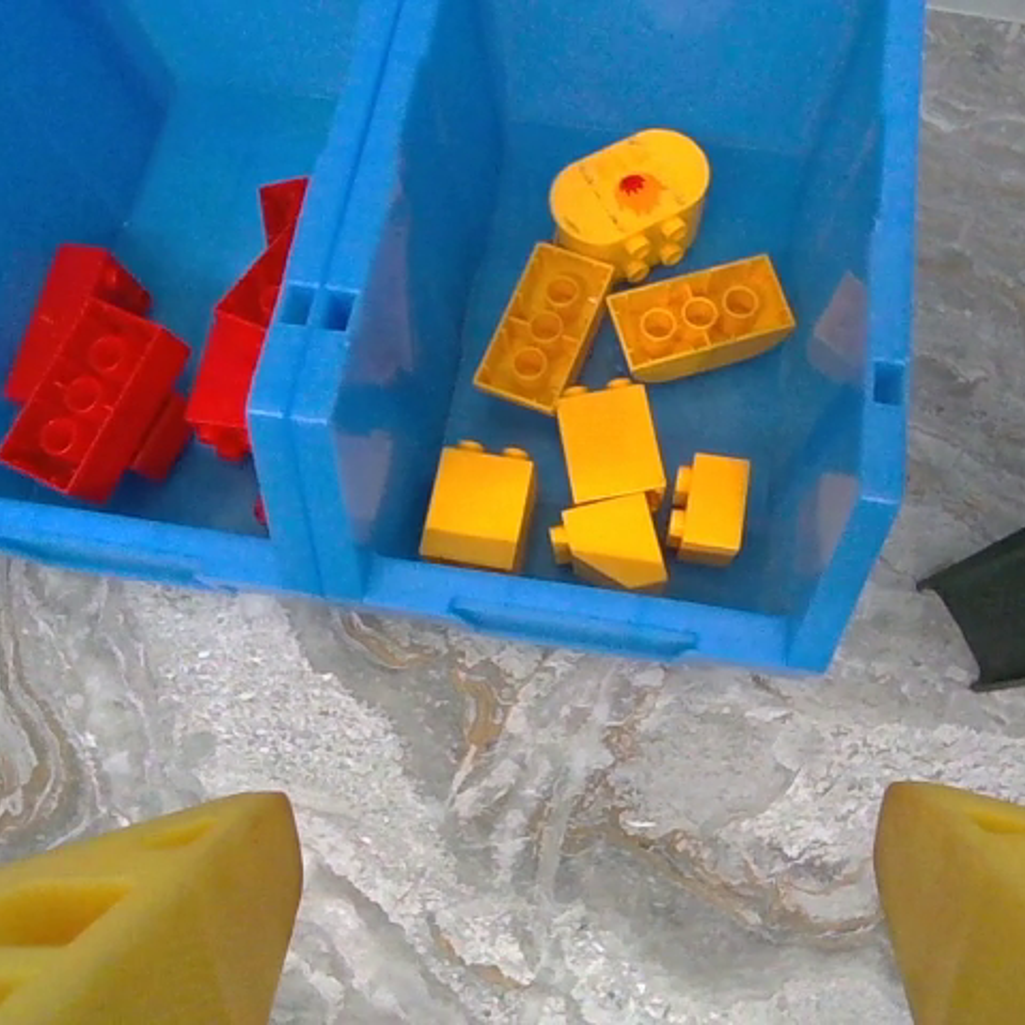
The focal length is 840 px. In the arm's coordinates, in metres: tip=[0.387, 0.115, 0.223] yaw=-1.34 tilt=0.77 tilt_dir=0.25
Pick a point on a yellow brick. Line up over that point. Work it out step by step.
Yellow brick: pixel (483, 496)
Spot straight below the gripper: (599, 807)
Gap right in the picture ≈ -0.036 m
Gap up in the picture ≈ 0.100 m
Picture right, in the arm's axes = (cos(yaw), sin(yaw)) = (cos(-1.34), sin(-1.34)) = (0.229, -0.973)
Picture up, in the arm's axes = (-sin(yaw), cos(yaw)) = (0.973, 0.229)
Move = gap right * picture right + gap up * picture up = -0.036 * (0.229, -0.973) + 0.100 * (0.973, 0.229) = (0.089, 0.058) m
Target = tip + move = (0.387, 0.115) + (0.089, 0.058) = (0.476, 0.173) m
Distance to move = sqrt(0.089^2 + 0.058^2) = 0.106 m
Lined up before moving (within 0.02 m)? 0.106 >= 0.02, so no
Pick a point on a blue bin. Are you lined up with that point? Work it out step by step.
Blue bin: pixel (797, 95)
Spot straight below the gripper: (599, 807)
Gap right in the picture ≈ 0.081 m
Gap up in the picture ≈ 0.250 m
Picture right, in the arm's axes = (cos(yaw), sin(yaw)) = (cos(-1.34), sin(-1.34)) = (0.229, -0.973)
Picture up, in the arm's axes = (-sin(yaw), cos(yaw)) = (0.973, 0.229)
Move = gap right * picture right + gap up * picture up = 0.081 * (0.229, -0.973) + 0.250 * (0.973, 0.229) = (0.262, -0.022) m
Target = tip + move = (0.387, 0.115) + (0.262, -0.022) = (0.649, 0.093) m
Distance to move = sqrt(0.262^2 + (-0.022)^2) = 0.263 m
Lined up (within 0.02 m)? 0.263 >= 0.02, so no
